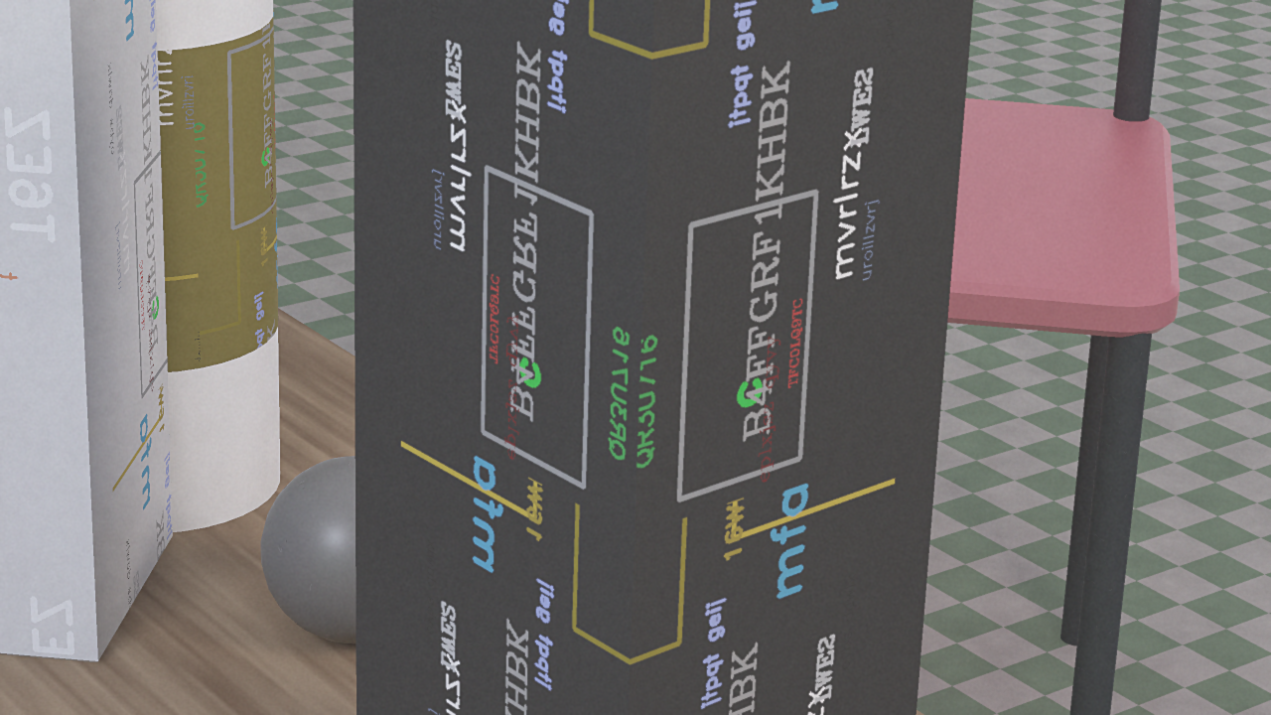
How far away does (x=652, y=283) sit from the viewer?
0.422 m

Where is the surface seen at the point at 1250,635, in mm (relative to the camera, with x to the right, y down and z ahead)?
(521, 235, 2452)

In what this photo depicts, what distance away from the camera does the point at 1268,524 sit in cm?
265.3

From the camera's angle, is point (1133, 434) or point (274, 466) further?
point (1133, 434)

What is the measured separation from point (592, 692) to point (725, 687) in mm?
22

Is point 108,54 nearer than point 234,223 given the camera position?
Yes

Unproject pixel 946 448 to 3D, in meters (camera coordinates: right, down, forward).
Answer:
(0.300, 0.087, 2.787)

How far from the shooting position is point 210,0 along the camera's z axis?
624 mm

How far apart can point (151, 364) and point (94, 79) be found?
3.24 inches

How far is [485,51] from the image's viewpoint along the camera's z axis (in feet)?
1.434

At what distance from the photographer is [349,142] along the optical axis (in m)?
3.580

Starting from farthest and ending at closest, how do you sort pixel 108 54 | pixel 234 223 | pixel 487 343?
pixel 234 223 → pixel 108 54 → pixel 487 343

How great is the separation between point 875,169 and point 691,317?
4.0cm

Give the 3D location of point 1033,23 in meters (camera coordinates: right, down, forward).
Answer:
(0.574, -0.482, 4.180)

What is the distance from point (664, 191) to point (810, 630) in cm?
9.0

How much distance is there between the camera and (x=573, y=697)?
45.8 centimetres

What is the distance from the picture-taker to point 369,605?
499mm

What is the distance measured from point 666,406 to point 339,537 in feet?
0.592

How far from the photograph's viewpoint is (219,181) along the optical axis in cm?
64.0

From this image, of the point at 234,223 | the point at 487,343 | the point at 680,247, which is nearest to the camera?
the point at 680,247

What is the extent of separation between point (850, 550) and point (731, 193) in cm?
7.4

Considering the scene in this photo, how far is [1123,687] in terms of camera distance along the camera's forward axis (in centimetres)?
235.9

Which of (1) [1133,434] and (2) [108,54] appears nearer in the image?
(2) [108,54]
